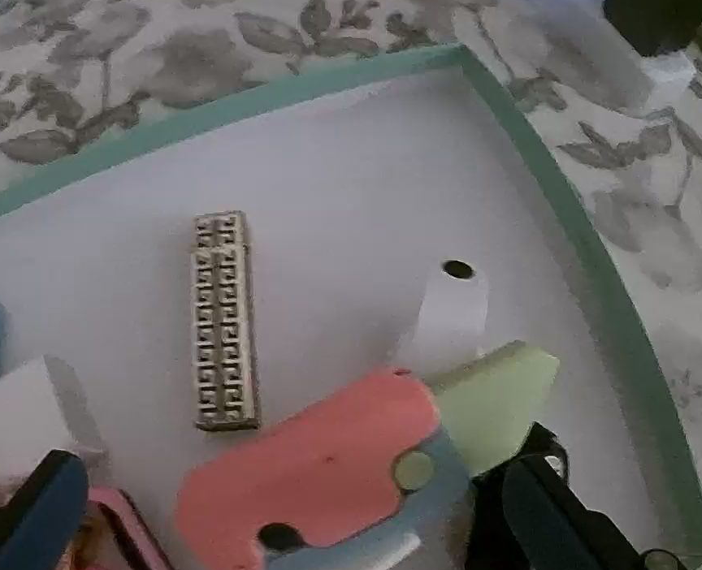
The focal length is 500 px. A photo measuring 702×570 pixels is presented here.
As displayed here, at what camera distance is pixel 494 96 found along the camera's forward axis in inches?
7.82

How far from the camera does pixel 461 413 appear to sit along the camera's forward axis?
118 millimetres

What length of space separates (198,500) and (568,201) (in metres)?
0.161

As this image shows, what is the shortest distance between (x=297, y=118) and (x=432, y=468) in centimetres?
15.6

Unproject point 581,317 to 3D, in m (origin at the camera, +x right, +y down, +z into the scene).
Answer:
(0.090, 0.011, 0.180)

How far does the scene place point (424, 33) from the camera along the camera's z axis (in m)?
0.246

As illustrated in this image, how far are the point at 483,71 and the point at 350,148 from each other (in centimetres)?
6.9

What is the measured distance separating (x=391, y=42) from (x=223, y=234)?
0.145 meters

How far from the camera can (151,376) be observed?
0.173 m

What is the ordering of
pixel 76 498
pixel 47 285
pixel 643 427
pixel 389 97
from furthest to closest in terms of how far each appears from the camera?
pixel 389 97
pixel 47 285
pixel 643 427
pixel 76 498

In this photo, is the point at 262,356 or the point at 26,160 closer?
the point at 262,356

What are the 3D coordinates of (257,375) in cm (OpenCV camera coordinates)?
(-3.3, 3.2, 17.3)

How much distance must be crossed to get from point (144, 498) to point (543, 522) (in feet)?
0.443

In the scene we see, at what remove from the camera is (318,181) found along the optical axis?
8.01 inches

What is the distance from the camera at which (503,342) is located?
0.178 meters

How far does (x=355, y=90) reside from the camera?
20.6cm

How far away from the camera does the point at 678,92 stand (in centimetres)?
22.4

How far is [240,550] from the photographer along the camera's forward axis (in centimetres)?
10.6

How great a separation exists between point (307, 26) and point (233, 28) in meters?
0.042

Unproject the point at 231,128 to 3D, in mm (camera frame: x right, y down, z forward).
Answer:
(-49, -67, 202)

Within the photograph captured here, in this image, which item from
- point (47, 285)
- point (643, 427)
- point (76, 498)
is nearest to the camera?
point (76, 498)

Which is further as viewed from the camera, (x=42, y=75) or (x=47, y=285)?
(x=42, y=75)
